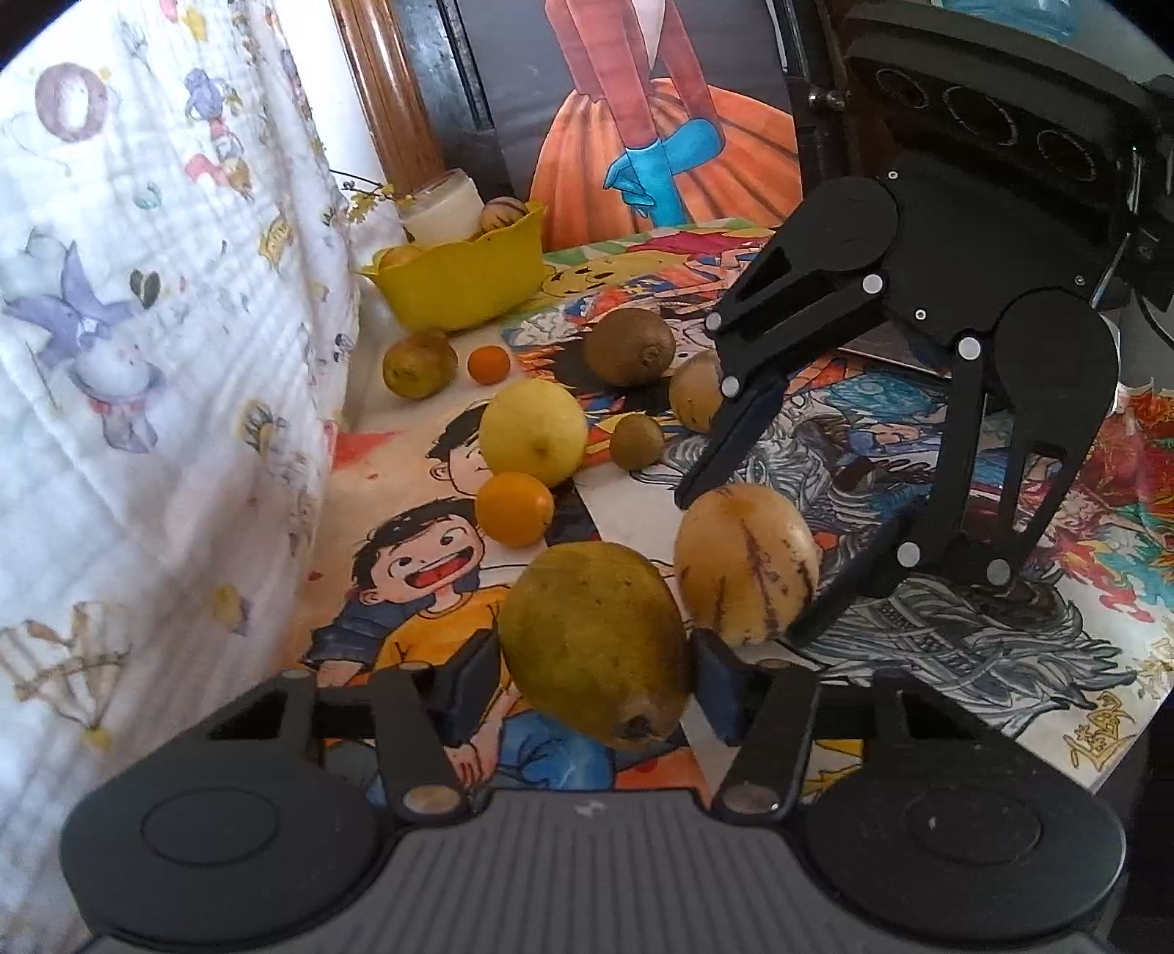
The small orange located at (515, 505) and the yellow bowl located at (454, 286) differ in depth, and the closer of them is the small orange.
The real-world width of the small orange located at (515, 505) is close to 3 centimetres.
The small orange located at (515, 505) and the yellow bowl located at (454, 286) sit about 33 centimetres from each other.
